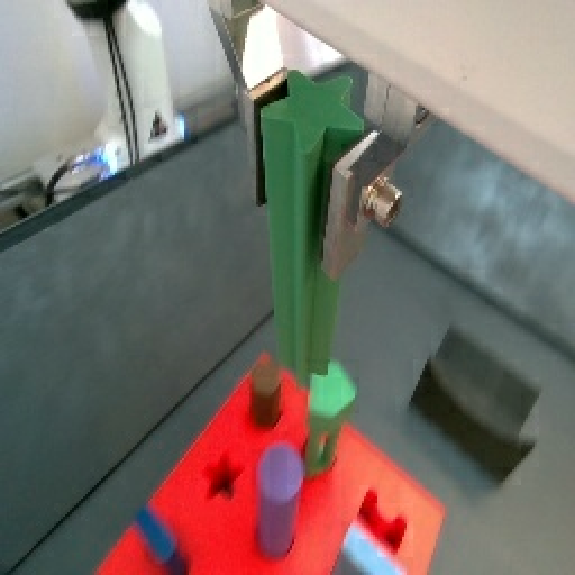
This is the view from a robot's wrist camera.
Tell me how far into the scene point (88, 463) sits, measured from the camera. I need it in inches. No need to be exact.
15
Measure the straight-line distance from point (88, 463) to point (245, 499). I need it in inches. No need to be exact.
7
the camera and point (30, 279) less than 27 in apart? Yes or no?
Yes
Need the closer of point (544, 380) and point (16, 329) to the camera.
point (16, 329)
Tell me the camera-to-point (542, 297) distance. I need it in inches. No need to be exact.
21
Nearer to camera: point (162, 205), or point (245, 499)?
point (245, 499)
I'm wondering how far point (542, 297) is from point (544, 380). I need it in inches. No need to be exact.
4
